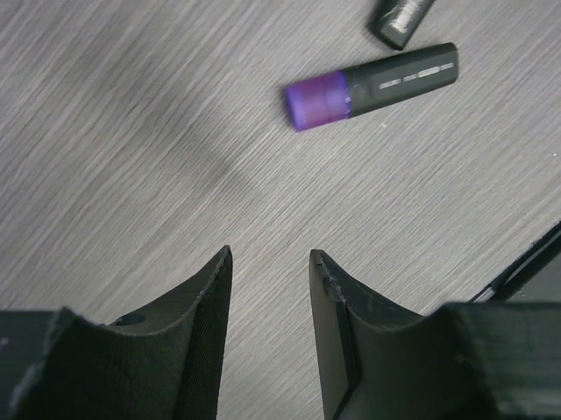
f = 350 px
Centering the tool tip on the purple-tipped marker at <349, 92> calls for a sideways translation of 42 millimetres to the right.
Only counting the approach direction, the purple-tipped marker at <349, 92> is forward of the fingertip plane by 90 millimetres.
